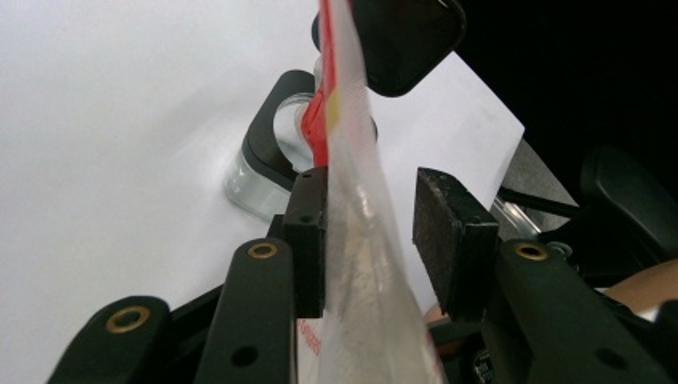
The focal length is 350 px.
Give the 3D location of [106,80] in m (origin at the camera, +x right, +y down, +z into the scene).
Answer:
(-0.163, -0.078, 0.241)

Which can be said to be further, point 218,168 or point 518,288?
point 218,168

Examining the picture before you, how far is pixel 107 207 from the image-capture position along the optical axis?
0.718ft

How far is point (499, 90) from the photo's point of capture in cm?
116.6

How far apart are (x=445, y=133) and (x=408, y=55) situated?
0.634ft

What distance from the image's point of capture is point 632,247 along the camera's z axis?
343 mm

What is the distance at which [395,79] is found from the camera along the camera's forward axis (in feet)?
0.708

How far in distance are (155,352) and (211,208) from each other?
0.668 feet

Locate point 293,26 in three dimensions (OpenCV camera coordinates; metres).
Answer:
(-0.044, -0.160, 0.333)

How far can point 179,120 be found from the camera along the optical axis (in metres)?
0.257

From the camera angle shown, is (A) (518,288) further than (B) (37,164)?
No

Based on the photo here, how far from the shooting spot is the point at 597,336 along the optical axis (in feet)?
0.176

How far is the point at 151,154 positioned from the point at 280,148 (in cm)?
10.2

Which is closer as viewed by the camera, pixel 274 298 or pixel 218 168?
pixel 274 298

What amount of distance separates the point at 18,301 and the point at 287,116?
0.178 meters

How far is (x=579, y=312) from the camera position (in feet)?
0.191

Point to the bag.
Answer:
(352,264)

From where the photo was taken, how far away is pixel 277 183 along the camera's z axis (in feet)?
0.656
